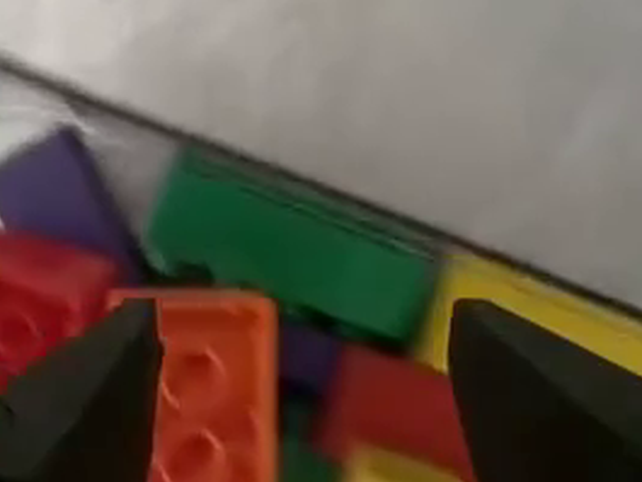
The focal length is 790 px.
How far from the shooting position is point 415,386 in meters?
0.181

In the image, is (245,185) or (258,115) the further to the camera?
(258,115)

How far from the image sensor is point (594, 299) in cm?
22.9

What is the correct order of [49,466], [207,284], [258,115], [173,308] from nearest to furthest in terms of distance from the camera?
[49,466], [173,308], [207,284], [258,115]

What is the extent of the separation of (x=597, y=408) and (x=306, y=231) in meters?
0.107

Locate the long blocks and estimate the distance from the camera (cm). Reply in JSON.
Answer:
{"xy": [199, 458], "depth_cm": 15.6}

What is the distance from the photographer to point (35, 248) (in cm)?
17.1

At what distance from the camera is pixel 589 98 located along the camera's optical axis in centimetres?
22.0

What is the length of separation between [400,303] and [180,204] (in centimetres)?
5.5

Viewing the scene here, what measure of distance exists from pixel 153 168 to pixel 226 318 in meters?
0.062

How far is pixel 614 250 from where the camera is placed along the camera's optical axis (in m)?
0.228

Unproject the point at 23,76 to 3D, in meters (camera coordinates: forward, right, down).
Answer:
(0.192, -0.077, -0.042)

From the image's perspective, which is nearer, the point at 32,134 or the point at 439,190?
the point at 32,134

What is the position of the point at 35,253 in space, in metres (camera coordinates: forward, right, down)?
(0.169, -0.064, 0.003)

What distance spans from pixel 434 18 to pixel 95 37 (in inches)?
3.49

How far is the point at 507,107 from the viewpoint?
0.709ft

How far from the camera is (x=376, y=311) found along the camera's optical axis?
183 millimetres

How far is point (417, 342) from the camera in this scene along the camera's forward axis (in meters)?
0.188
